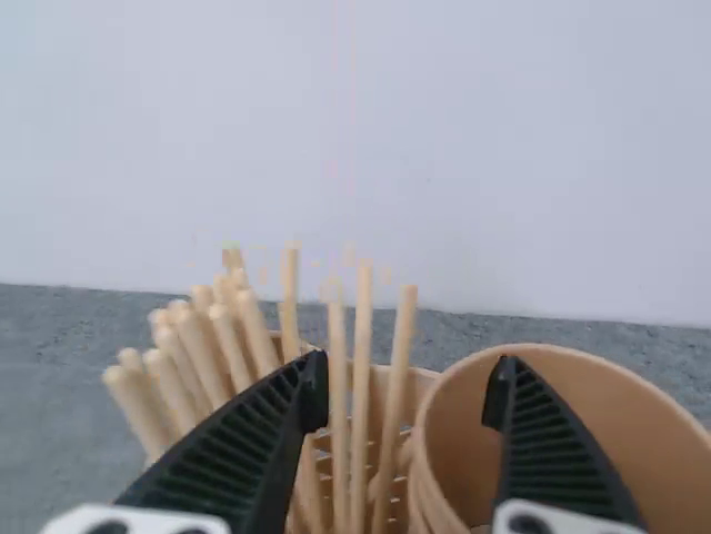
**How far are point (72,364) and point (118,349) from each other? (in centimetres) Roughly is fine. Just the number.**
3

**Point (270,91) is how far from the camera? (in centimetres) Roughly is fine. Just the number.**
35

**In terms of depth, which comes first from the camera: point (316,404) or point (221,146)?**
point (316,404)

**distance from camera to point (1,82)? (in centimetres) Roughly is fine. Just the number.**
34

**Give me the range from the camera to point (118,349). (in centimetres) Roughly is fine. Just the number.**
37

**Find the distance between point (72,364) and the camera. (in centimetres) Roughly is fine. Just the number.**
35

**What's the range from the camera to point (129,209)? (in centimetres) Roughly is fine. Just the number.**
40

